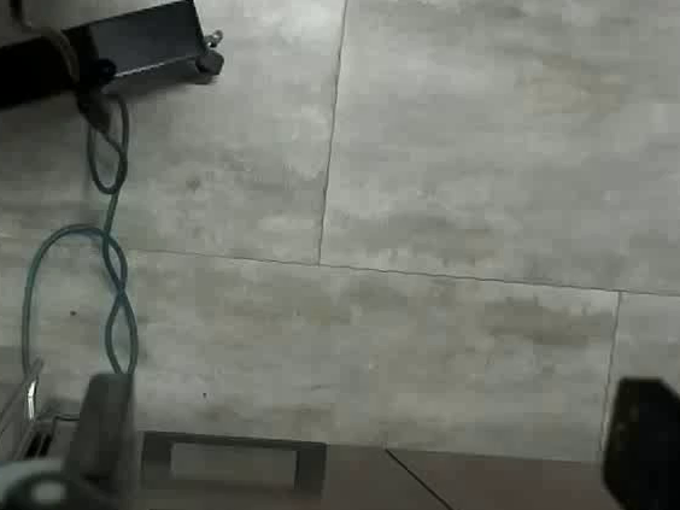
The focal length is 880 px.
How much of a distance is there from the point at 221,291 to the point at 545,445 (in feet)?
1.790

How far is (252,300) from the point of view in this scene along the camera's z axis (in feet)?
4.218

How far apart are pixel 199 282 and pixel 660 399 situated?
114.3cm

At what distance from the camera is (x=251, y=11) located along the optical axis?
4.162 feet

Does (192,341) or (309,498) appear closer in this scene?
(309,498)

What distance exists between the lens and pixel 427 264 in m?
1.337

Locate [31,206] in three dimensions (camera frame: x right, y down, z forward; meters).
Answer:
(-0.441, -0.071, 1.228)

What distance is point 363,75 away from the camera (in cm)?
130.6

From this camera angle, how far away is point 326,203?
1302mm

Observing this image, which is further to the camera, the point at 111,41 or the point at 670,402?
the point at 111,41

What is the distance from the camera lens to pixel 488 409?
53.72 inches

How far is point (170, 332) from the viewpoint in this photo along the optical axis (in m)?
1.262

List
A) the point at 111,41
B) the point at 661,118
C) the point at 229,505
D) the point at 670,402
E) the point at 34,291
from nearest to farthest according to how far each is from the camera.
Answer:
the point at 670,402 < the point at 229,505 < the point at 111,41 < the point at 34,291 < the point at 661,118

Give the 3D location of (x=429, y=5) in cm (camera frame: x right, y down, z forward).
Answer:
(12.1, -35.2, 132.1)

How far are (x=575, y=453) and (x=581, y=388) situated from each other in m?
0.100

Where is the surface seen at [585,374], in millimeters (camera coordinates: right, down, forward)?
(362, 182, 1394)

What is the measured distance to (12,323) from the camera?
1.233 metres

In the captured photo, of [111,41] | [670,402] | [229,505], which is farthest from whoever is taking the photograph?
[111,41]

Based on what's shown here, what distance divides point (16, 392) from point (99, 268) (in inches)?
11.17

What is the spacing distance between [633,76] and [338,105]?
43.4 cm

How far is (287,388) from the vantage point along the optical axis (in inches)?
51.20

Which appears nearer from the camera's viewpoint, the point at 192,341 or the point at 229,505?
the point at 229,505

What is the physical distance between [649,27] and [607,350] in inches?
18.60
